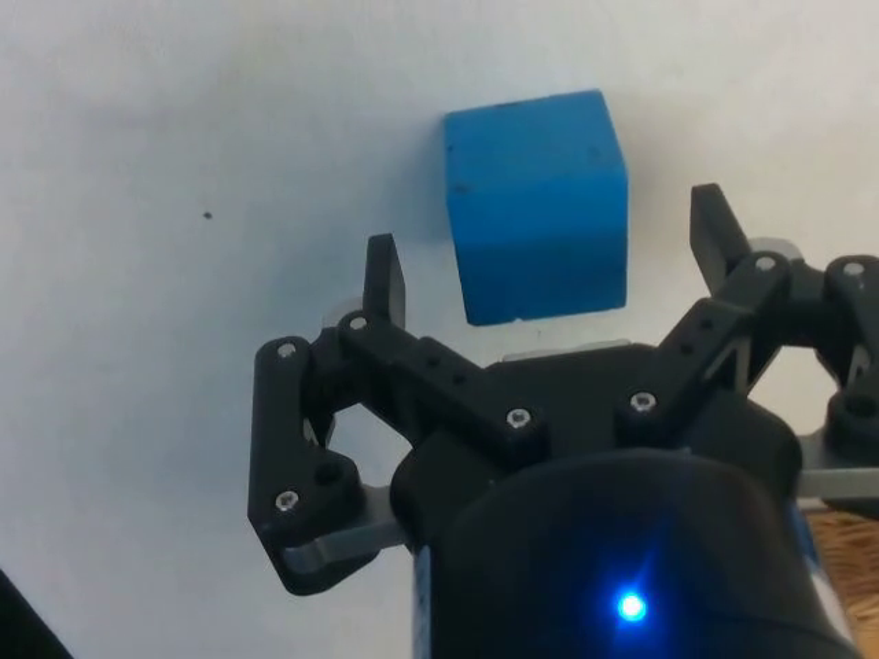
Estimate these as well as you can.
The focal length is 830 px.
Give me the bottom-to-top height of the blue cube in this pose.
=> About 0.050 m.
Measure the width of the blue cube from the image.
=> About 0.049 m.
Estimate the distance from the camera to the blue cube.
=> About 0.229 m.
